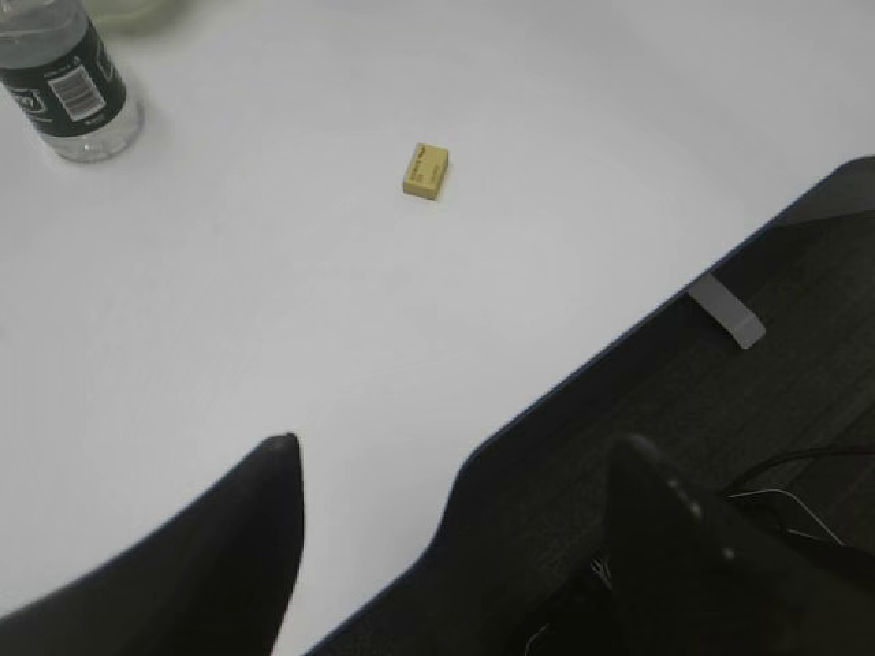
From the camera's point of view, which way should the gripper move to reach the bottle near (59, 74), right or left?
Answer:
left
Facing the same way as the lens, would the bottle near (59, 74) be off to your left or right?
Answer:
left
